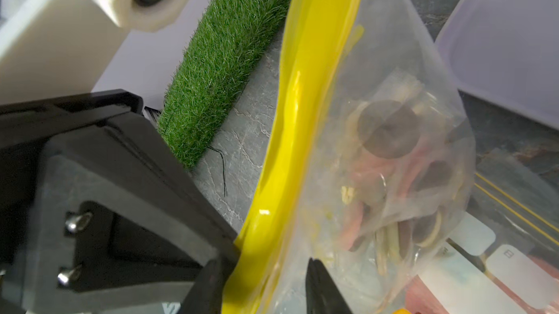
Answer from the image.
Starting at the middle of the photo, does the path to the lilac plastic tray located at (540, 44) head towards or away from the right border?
Towards.
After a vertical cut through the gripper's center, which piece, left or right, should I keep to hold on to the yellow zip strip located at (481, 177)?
Right.
